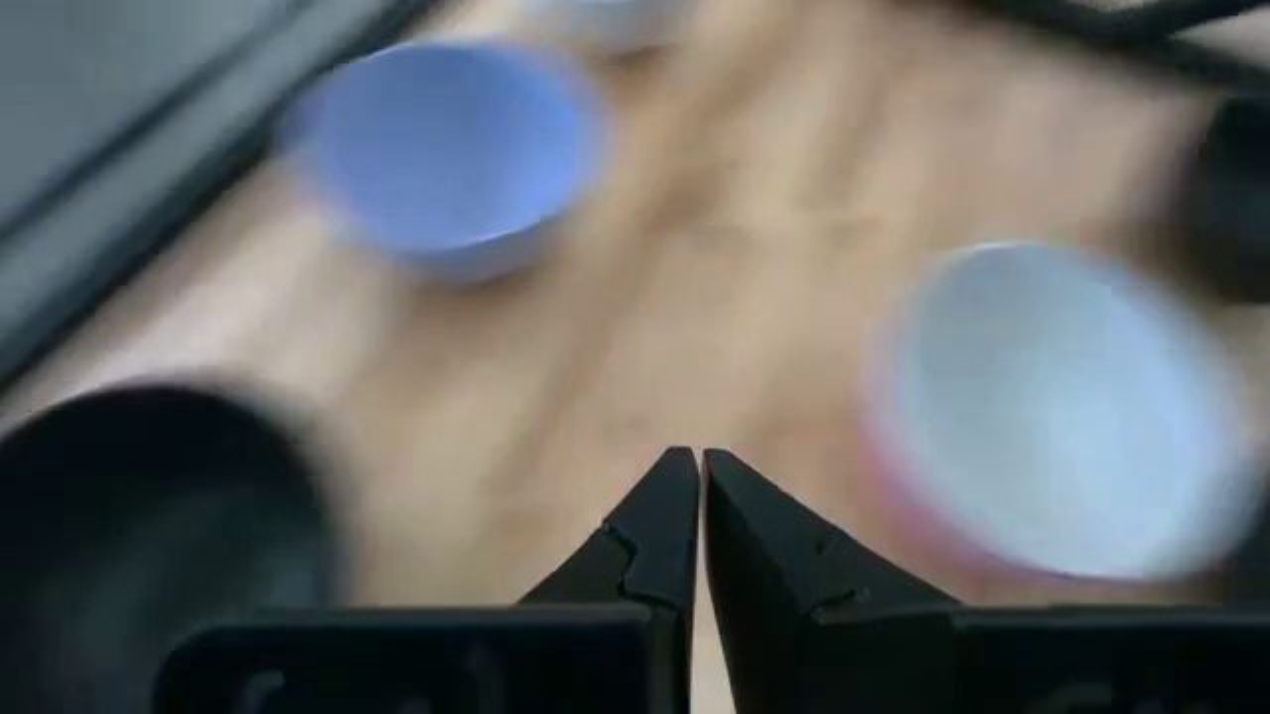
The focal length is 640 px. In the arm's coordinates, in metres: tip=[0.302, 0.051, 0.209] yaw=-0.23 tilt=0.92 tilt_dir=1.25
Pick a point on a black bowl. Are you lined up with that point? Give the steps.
Black bowl: pixel (169, 532)
Spot straight below the gripper: (609, 660)
Gap right in the picture ≈ -0.199 m
Gap up in the picture ≈ 0.046 m
Picture right, in the arm's axes = (cos(yaw), sin(yaw)) = (cos(-0.23), sin(-0.23)) = (0.974, -0.228)
Picture up, in the arm's axes = (-sin(yaw), cos(yaw)) = (0.228, 0.974)
Move = gap right · picture right + gap up · picture up = -0.199 · (0.974, -0.228) + 0.046 · (0.228, 0.974) = (-0.183, 0.090) m
Goal = tip + move = (0.302, 0.051) + (-0.183, 0.090) = (0.119, 0.141) m
Distance to move = √((-0.183)² + 0.090²) = 0.204 m
Lined up (within 0.02 m)? 0.204 ≥ 0.02, so no
